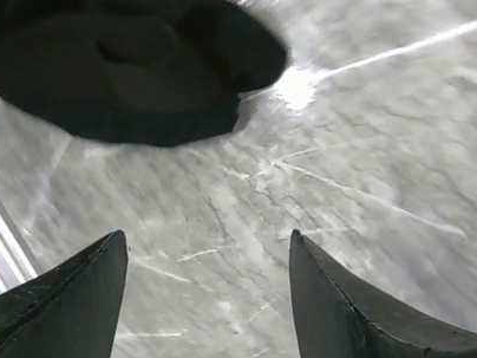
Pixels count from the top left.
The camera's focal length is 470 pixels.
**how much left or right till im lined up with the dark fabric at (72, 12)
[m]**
left by 0.075 meters

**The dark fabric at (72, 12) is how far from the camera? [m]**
0.246 meters

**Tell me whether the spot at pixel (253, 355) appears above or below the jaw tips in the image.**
below

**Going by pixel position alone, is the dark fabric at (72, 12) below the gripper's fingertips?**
no

